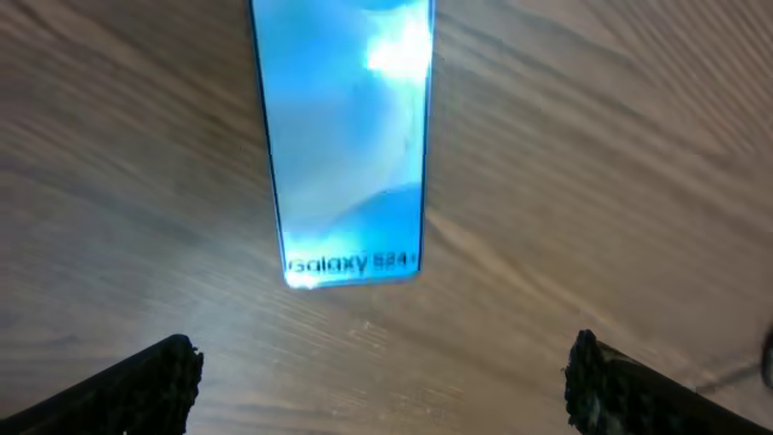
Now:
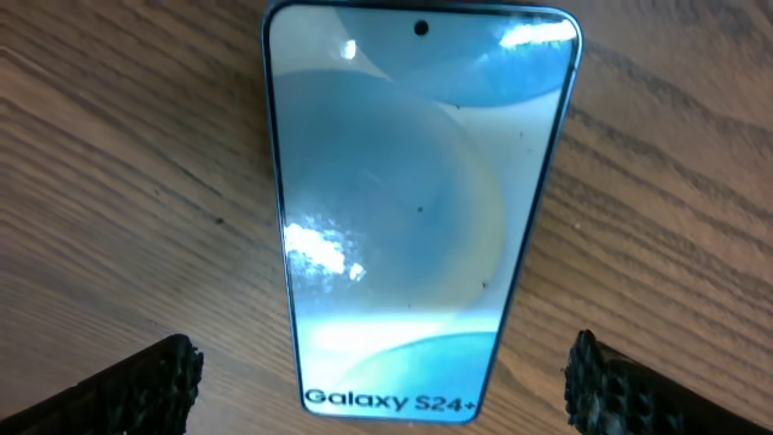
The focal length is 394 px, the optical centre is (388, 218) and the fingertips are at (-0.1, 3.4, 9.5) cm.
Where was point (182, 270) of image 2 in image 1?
[186, 165]
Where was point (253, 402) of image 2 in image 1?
[245, 291]
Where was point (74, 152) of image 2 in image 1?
[105, 71]
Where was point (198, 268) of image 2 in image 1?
[198, 163]
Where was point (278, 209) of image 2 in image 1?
[260, 100]
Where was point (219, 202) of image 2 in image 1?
[214, 102]
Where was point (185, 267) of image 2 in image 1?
[188, 163]
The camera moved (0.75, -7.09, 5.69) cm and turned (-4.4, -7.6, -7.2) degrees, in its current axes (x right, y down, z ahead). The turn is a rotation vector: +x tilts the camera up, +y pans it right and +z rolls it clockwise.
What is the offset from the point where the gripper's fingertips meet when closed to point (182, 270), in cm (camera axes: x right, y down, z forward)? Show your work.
Match in image 1: (186, 165)
Lens distortion: small
With the camera's turn undone = (186, 165) rotated by (4.4, 7.6, 7.2) degrees = (255, 117)
Disparity in y = 117 - 270 = -153 px
Pixels from centre = 117 - 218 = -101 px
Depth = (focal length * move down - pixels from centre * move ahead) / disparity = (394 * (-7.09) - (-101) * 5.69) / (-153) = (-2793.46 - (-574.69)) / (-153) = -2218.77 / (-153) = 14.5 cm
Right of the camera = (x - centre x) * depth / focal length = (182 - 388) * 14.5 / 394 = -7.6 cm
Down from the camera = (y - centre y) * depth / focal length = (270 - 218) * 14.5 / 394 = 1.9 cm
Offset = (right, down, depth) - fingertips = (-7.6, 1.9, 14.5) - (-0.1, 3.4, 9.5) = (-7.5, -1.5, 5.0) cm
Between the fingers? no
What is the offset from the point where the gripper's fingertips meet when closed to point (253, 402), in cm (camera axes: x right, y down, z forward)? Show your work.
Match in image 1: (245, 291)
Lens distortion: small
With the camera's turn undone = (245, 291) rotated by (4.4, 7.6, 7.2) degrees = (297, 244)
Disparity in y = 244 - 402 = -158 px
Pixels from centre = 244 - 218 = 26 px
Depth = (focal length * move down - pixels from centre * move ahead) / disparity = (394 * (-7.09) - 26 * 5.69) / (-158) = (-2793.46 - 147.94) / (-158) = -2941.4 / (-158) = 18.6 cm
Right of the camera = (x - centre x) * depth / focal length = (253 - 388) * 18.6 / 394 = -6.4 cm
Down from the camera = (y - centre y) * depth / focal length = (402 - 218) * 18.6 / 394 = 8.7 cm
Offset = (right, down, depth) - fingertips = (-6.4, 8.7, 18.6) - (-0.1, 3.4, 9.5) = (-6.3, 5.3, 9.1) cm
Between the fingers? no
